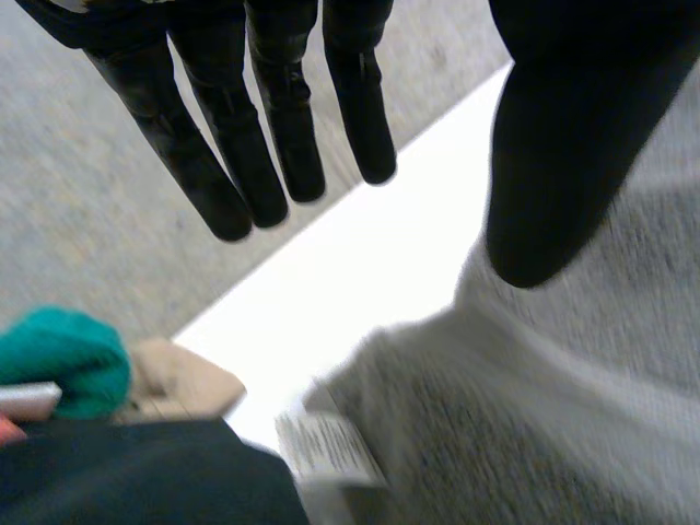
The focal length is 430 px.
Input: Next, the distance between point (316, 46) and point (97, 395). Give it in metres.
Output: 0.45
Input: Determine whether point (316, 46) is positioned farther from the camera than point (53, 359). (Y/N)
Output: Y
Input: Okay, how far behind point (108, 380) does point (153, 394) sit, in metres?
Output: 0.04
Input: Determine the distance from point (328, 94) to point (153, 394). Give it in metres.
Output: 0.40
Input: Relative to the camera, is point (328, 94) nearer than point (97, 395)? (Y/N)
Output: N
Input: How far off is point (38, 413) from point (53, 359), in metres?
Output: 0.03
